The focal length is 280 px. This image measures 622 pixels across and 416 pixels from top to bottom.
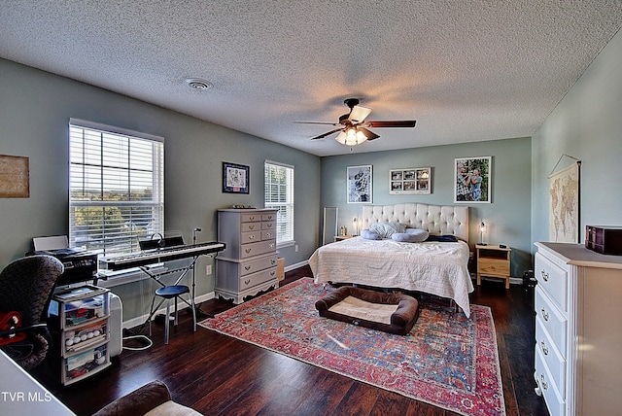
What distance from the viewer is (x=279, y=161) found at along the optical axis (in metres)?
5.48

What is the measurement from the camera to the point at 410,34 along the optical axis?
6.31ft

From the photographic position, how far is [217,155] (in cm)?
420

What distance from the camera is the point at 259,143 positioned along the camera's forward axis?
4984 mm

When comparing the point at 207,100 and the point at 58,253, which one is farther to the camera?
the point at 207,100

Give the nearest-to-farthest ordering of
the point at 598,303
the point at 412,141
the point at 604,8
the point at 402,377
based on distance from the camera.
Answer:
the point at 598,303 < the point at 604,8 < the point at 402,377 < the point at 412,141

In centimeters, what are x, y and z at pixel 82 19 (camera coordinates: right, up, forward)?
(-145, 119, 180)

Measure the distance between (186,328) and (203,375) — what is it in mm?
1000

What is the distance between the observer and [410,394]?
2.07m

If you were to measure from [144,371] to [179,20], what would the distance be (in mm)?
2656

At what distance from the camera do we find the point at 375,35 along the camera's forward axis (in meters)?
1.94

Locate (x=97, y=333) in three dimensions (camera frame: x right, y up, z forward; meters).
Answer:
(-1.75, -1.03, 2.33)

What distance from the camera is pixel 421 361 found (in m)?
2.49

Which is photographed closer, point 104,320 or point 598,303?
point 598,303

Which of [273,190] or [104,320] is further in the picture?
[273,190]

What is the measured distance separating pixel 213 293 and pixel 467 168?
4916mm

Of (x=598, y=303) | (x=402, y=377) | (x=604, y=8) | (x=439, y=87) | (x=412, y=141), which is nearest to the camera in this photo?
(x=598, y=303)

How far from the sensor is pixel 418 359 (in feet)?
8.27

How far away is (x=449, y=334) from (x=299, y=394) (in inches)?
69.9

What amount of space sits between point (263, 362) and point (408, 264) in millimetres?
2133

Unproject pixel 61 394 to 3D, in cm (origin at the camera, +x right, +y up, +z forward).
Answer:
(-183, -137, 209)

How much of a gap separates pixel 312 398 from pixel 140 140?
10.4ft

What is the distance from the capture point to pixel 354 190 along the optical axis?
650 cm
